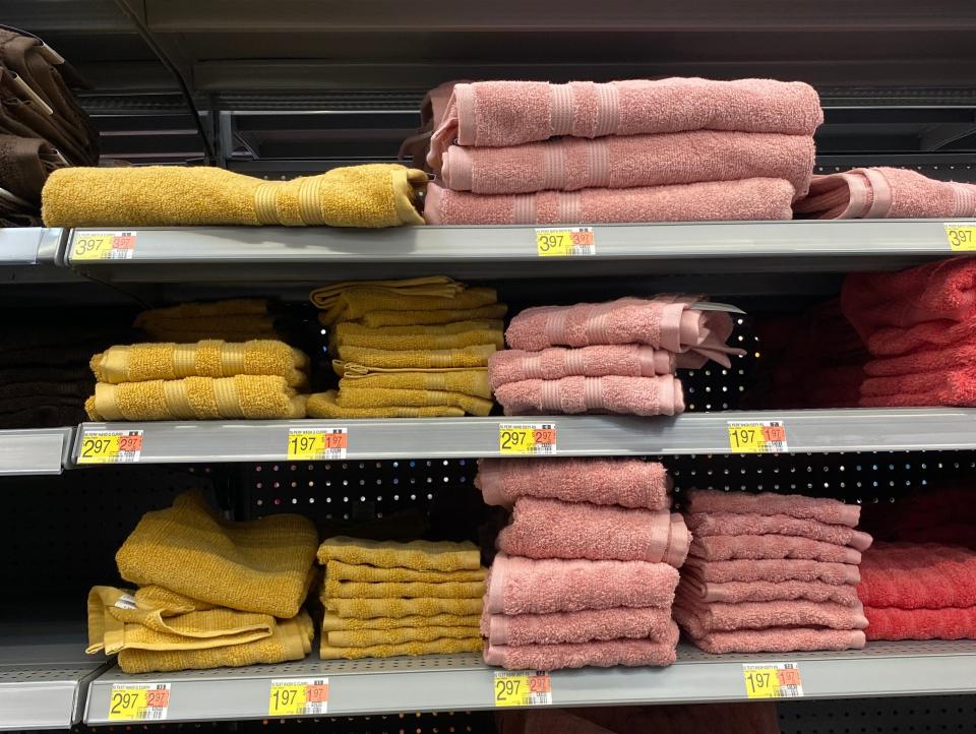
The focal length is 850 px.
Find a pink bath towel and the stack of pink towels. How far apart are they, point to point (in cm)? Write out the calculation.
Pink bath towel: at (619, 111), depth ≈ 79.8 cm
Stack of pink towels: at (618, 151), depth ≈ 81.3 cm
Gap across the image ≈ 3.4 cm
Depth gap = 81.3 - 79.8 = 1.5 cm
Straight-line distance = √(gap across the image² + depth gap²) = √(3.4² + 1.5²) = 3.7 cm
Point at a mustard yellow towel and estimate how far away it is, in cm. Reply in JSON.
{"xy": [230, 197], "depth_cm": 77.6}
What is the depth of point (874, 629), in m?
0.87
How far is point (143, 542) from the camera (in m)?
0.82
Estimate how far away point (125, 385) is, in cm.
80.3
